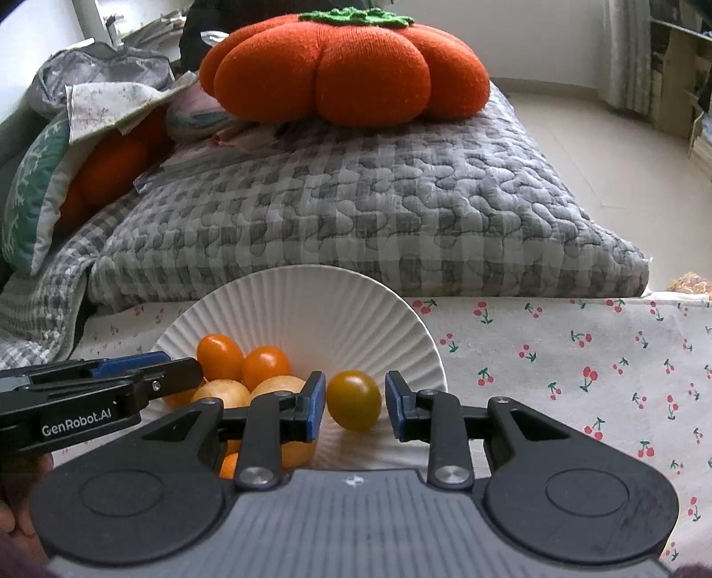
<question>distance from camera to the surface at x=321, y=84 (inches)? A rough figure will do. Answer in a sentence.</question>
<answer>The surface at x=321, y=84 is at a depth of 10 inches.</answer>
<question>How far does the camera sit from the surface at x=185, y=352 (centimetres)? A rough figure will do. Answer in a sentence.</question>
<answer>The estimated depth of the surface at x=185, y=352 from the camera is 22 centimetres.</answer>
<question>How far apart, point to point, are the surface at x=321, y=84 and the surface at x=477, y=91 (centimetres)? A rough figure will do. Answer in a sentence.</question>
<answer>The segment joining the surface at x=321, y=84 and the surface at x=477, y=91 has a length of 17 centimetres.</answer>
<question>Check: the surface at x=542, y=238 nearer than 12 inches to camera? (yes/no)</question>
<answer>yes</answer>
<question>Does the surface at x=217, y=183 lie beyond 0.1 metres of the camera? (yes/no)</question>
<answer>yes</answer>
